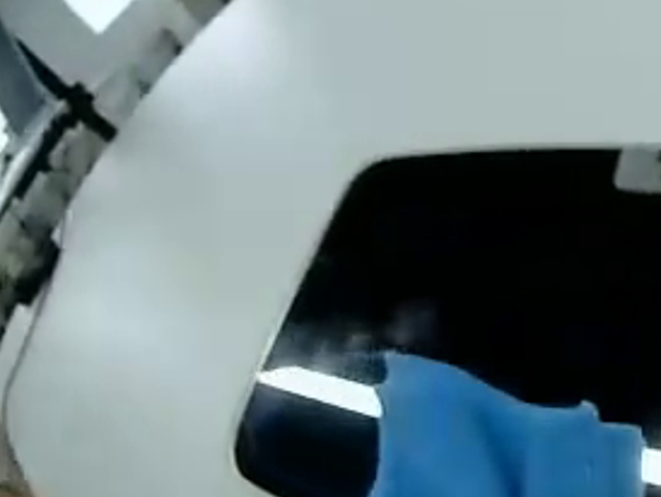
Q1. how far is it the worktop at x=401, y=63 to the cleaning cloth at x=488, y=486
A1. 26.9 cm.

Q2. Distance from camera: which is greater, the cleaning cloth at x=488, y=486 or the worktop at x=401, y=63?
A2. The worktop.

Q3. Checking: how far is the surface at x=213, y=488 from my camera right now?
A3. 19.9 cm.

Q4. How far off is the surface at x=92, y=27 from whoever took this picture?
A4. 428.0 cm.

Q5. Checking: how far is the surface at x=476, y=435 from my camera right now?
A5. 11.3 cm.

